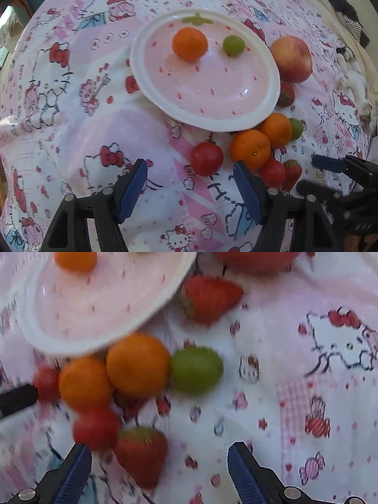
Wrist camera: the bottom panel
**Question:** How far off is the green cap at pixel (141, 434) from the green fruit at pixel (196, 368)?
**Answer:** About 5.0 centimeters apart.

**Question:** For a 6 centimeters opening, is the green fruit at pixel (196, 368) narrow enough?
**Answer:** Yes.

